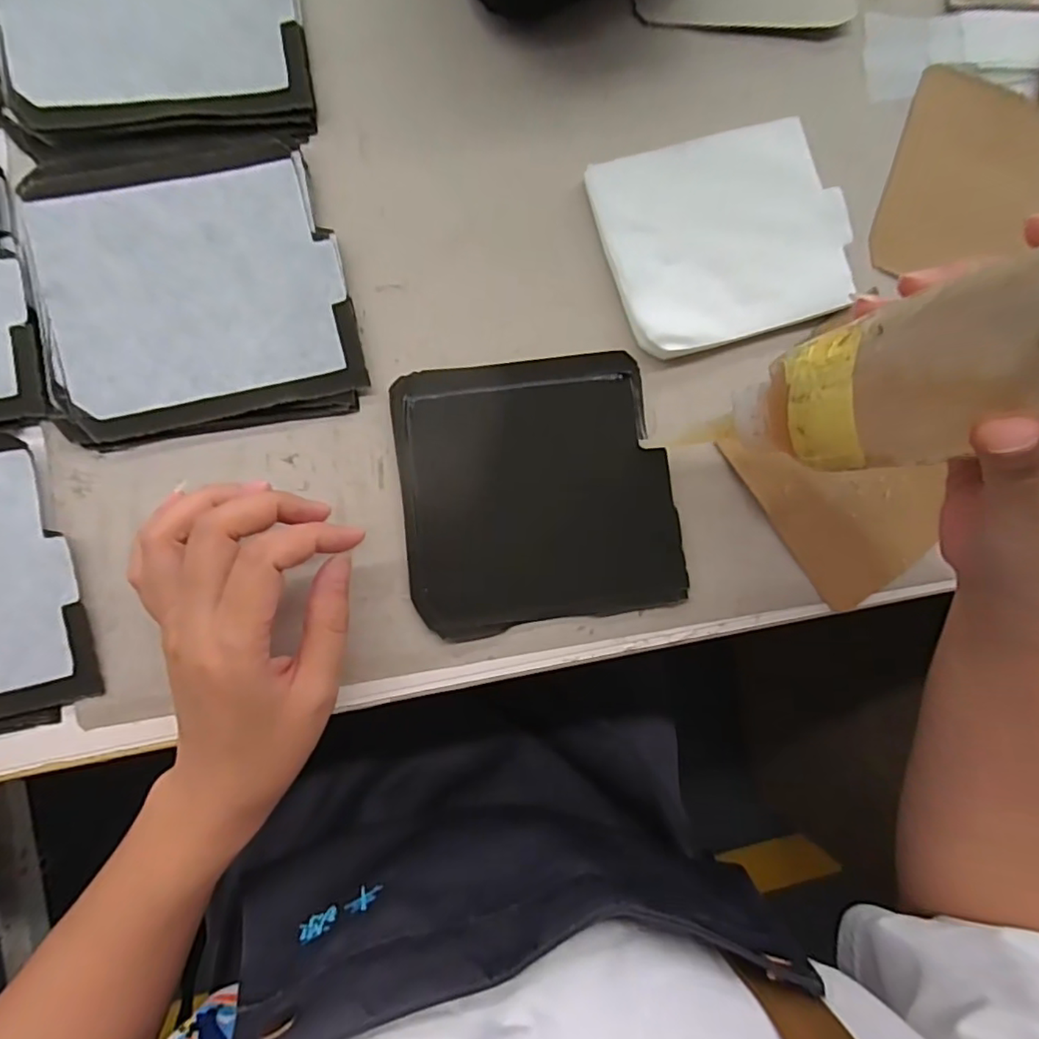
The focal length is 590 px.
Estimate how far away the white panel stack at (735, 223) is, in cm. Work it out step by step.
Opposite edges: (609, 270), (845, 205)
Real span ≈ 13.2 cm
Span in the image = √((845 - 609)² + (270 - 205)²) = 245 px
Depth = focal length × real span / span in the image = 590 × 13.2 / 245 = 31.8 cm
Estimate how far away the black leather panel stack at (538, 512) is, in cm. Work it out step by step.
Opposite edges: (402, 507), (669, 466)
Real span ≈ 14.1 cm
Span in the image = √((669 - 402)² + (507 - 466)²) = 270 px
Depth = focal length × real span / span in the image = 590 × 14.1 / 270 = 30.8 cm
